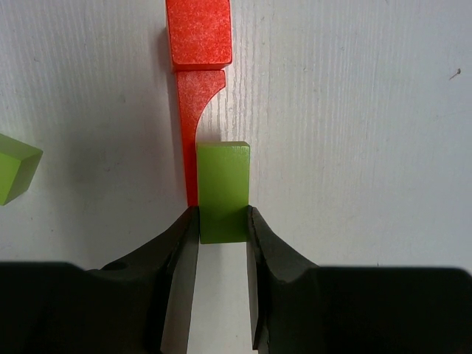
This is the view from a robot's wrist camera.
**Question:** With 0.03 m more along my pointing direction, would I still be short of the lime-green bar near (x=222, y=161)? (Y/N)
**Answer:** N

**Question:** How far do the fingertips need to slide left or right to match up with the lime-green block near (x=20, y=158)? Tell me briefly.
**Answer:** Looks like 0.096 m left.

**Question:** find the forward offset of the lime-green block near (x=20, y=158) from the fingertips along the tool axis
Tell me briefly.
**Answer:** About 0.012 m.

